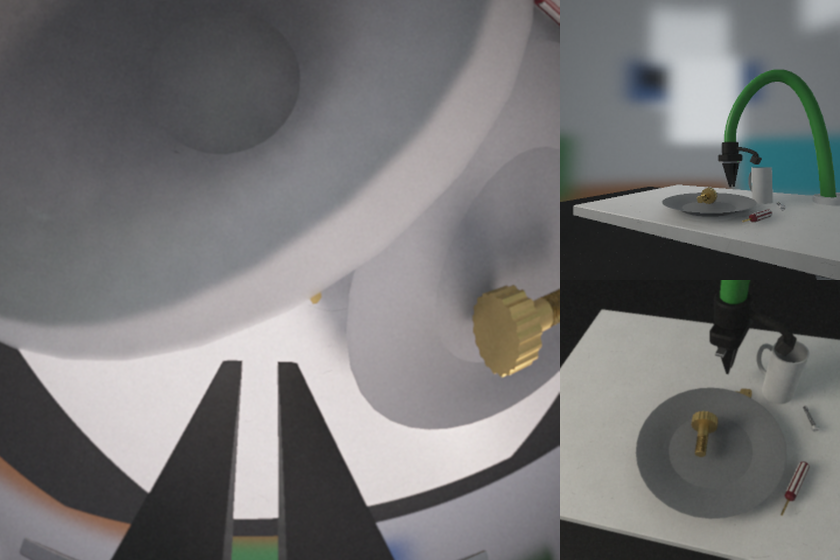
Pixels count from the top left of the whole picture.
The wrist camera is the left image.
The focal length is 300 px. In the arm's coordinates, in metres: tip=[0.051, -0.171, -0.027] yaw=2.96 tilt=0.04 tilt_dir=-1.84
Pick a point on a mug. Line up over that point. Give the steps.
Mug: pixel (210, 82)
Where the gripper would land: (261, 307)
Offset right in the image ≈ -0.022 m
Offset up in the image ≈ 0.104 m
Image right, in the arm's axes = (cos(yaw), sin(yaw)) = (cos(2.96), sin(2.96)) = (-0.984, 0.181)
Image up, in the arm's axes = (-sin(yaw), cos(yaw)) = (-0.181, -0.984)
Move = offset right × image right + offset up × image up = -0.022 × (-0.984, 0.181) + 0.104 × (-0.181, -0.984) = (0.003, -0.106) m
New position = tip + move = (0.051, -0.171) + (0.003, -0.106) = (0.054, -0.277) m
Distance to move = √(0.003² + (-0.106)²) = 0.106 m
Lined up already (within 0.02 m)? 0.106 ≥ 0.02, so no
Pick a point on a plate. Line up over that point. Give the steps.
Plate: pixel (462, 261)
Where the gripper would land: (261, 307)
Offset right in the image ≈ 0.104 m
Offset up in the image ≈ 0.031 m
Image right, in the arm's axes = (cos(yaw), sin(yaw)) = (cos(2.96), sin(2.96)) = (-0.984, 0.181)
Image up, in the arm's axes = (-sin(yaw), cos(yaw)) = (-0.181, -0.984)
Move = offset right × image right + offset up × image up = 0.104 × (-0.984, 0.181) + 0.031 × (-0.181, -0.984) = (-0.108, -0.012) m
New position = tip + move = (0.051, -0.171) + (-0.108, -0.012) = (-0.057, -0.183) m
Distance to move = √((-0.108)² + (-0.012)²) = 0.109 m
Lined up already (within 0.02 m)? 0.109 ≥ 0.02, so no
